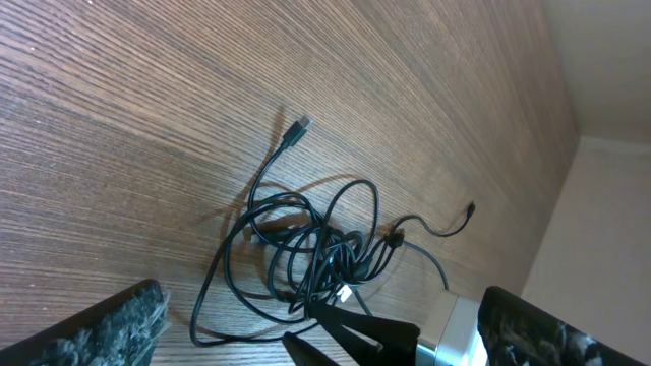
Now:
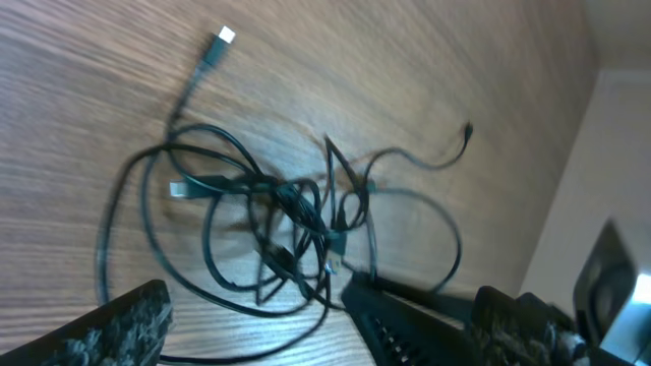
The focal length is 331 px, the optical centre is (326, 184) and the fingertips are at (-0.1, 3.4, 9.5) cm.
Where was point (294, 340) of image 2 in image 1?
out of view
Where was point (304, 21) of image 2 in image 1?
[333, 104]
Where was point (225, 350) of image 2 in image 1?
out of view
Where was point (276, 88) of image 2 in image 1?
[304, 160]
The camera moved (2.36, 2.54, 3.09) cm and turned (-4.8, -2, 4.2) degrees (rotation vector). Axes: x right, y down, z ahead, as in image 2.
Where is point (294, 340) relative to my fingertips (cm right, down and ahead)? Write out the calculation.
In image 1: out of view, so can't triangulate
Estimated depth ≈ 29.6 cm
Right of the camera ≈ -2.9 cm
Down from the camera ≈ 14.1 cm
Offset = (right, down, depth) - fingertips = (-2.9, 14.1, 29.6) - (-0.1, 3.4, 9.5) = (-2.8, 10.7, 20.1) cm
If I closed now, would that point be between the fingertips? no
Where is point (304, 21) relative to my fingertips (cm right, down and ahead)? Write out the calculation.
In image 1: (333, 104)
Lens distortion: small
Without the rotation = (333, 104) rotated by (4.8, 2, -4.2) degrees = (338, 73)
Shift in y = 73 - 21 = 52 px
Pixels from centre = 73 - 184 = -111 px
Depth = (focal length × move down - pixels from centre × move ahead) / shift = (331 × 2.54 - (-111) × 3.09) / 52 = (840.74 - (-342.99)) / 52 = 1183.73 / 52 = 22.8 cm
Right of the camera = (x - centre x) × depth / focal length = (304 - 326) × 22.8 / 331 = -1.5 cm
Down from the camera = (y - centre y) × depth / focal length = (21 - 184) × 22.8 / 331 = -11.2 cm
Offset = (right, down, depth) - fingertips = (-1.5, -11.2, 22.8) - (-0.1, 3.4, 9.5) = (-1.4, -14.6, 13.3) cm
If I closed now, would that point be between the fingertips? no
